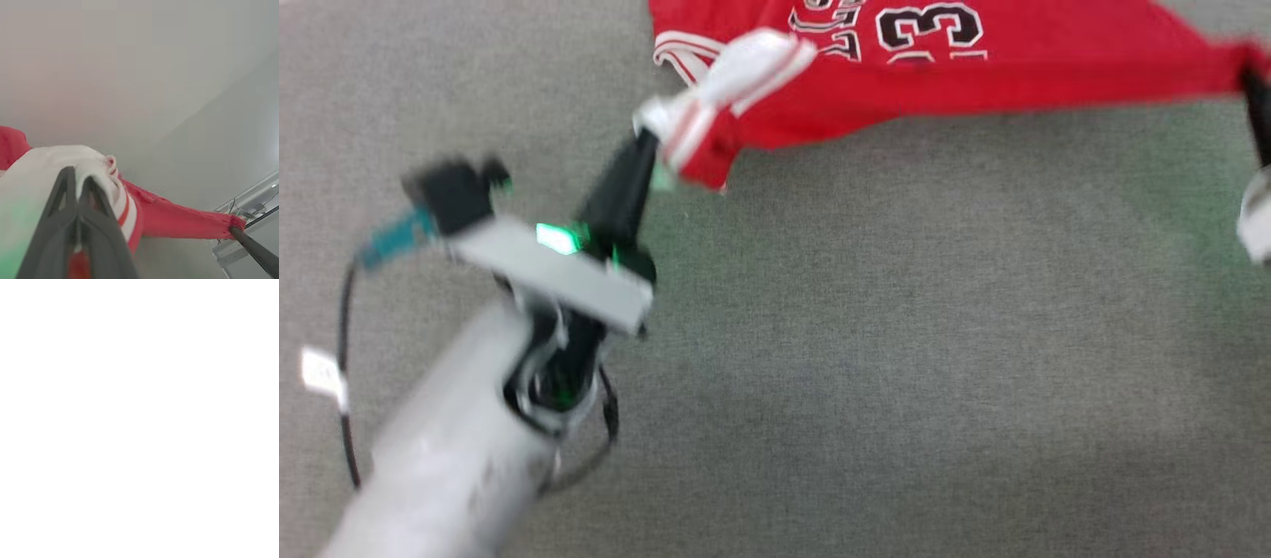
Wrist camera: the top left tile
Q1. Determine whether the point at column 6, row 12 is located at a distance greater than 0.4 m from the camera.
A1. no

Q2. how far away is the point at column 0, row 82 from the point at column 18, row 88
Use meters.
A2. 0.031 m

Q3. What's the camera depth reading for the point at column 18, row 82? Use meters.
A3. 0.388 m

